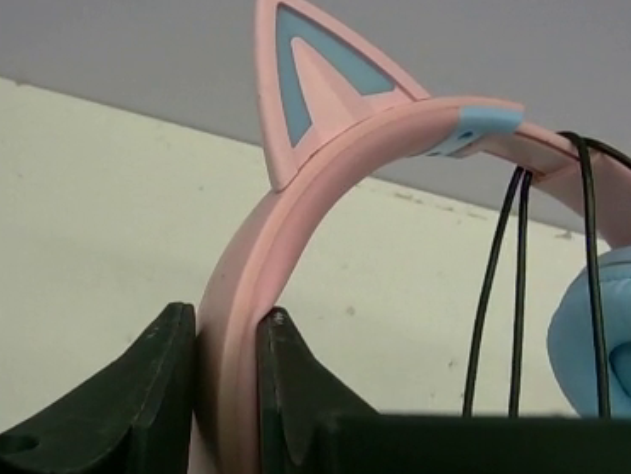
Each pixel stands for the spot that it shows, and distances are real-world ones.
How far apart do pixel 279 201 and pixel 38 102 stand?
574mm

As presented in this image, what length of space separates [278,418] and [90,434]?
23 millimetres

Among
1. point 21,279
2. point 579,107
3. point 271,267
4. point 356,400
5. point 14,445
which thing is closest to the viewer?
point 14,445

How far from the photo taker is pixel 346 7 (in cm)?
52.7

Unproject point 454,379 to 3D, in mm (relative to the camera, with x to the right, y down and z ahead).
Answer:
(107, 111, 525)

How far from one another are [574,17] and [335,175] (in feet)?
1.387

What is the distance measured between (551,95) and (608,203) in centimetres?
36.0

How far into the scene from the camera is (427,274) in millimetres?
587

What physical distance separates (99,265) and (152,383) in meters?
0.459

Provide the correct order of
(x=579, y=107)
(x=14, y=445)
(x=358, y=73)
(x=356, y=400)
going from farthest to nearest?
(x=579, y=107) → (x=358, y=73) → (x=356, y=400) → (x=14, y=445)

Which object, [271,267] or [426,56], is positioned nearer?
[271,267]

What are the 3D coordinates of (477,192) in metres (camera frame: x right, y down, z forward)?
(0.149, -0.041, 0.639)

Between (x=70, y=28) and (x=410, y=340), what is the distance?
0.410 m

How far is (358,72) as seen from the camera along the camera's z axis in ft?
0.533

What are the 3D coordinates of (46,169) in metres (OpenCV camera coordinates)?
(-0.244, -0.062, 0.583)

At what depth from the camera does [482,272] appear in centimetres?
59.8

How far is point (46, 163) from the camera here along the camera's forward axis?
0.586 meters

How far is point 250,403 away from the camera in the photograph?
0.125 m

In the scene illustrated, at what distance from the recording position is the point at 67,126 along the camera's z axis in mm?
620

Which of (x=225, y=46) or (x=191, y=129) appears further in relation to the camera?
(x=191, y=129)

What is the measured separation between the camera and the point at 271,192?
145 millimetres

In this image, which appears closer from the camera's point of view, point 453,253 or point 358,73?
point 358,73

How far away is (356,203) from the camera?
2.050 ft
